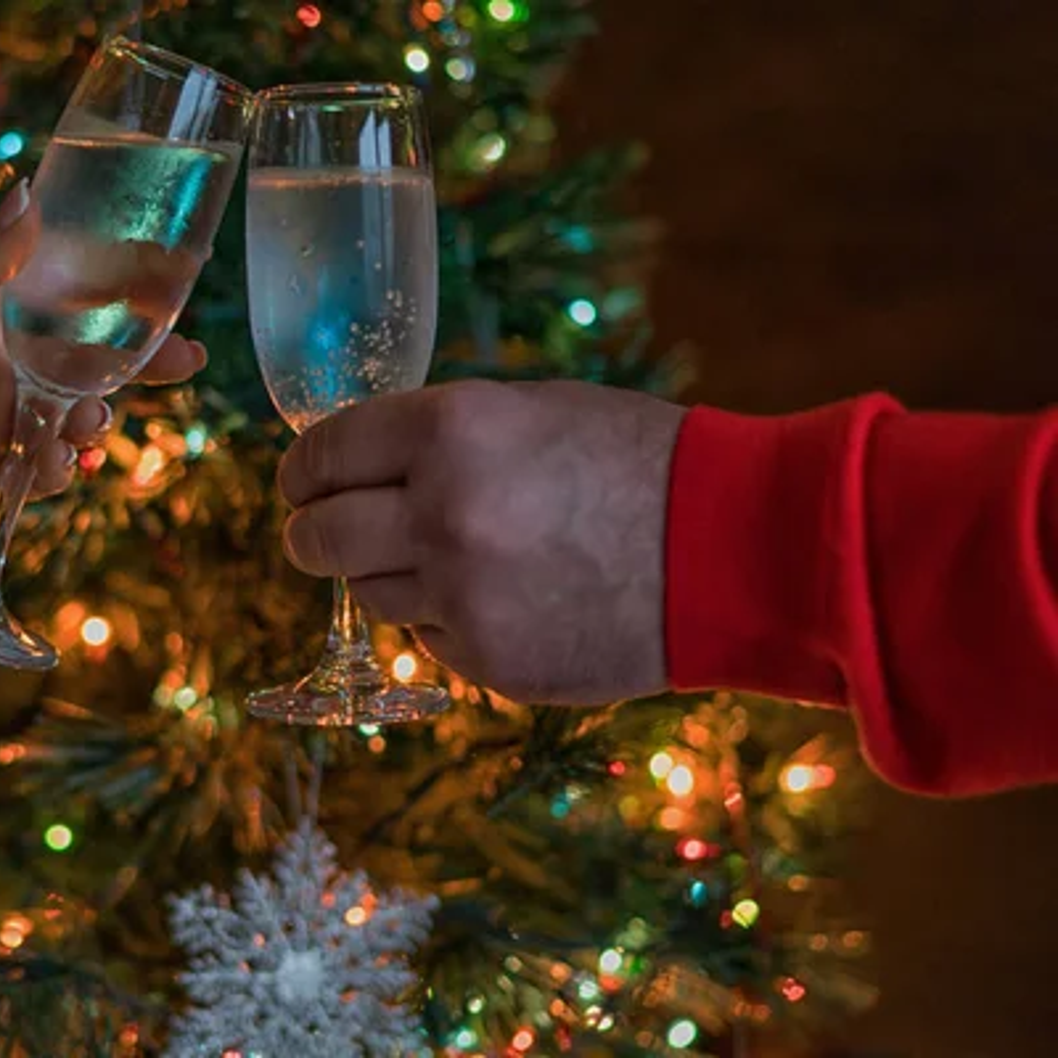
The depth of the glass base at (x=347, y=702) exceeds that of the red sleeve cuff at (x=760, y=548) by 0.13 meters.
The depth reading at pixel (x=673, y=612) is 0.80 meters.
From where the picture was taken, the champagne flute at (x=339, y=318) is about 0.88 meters away.
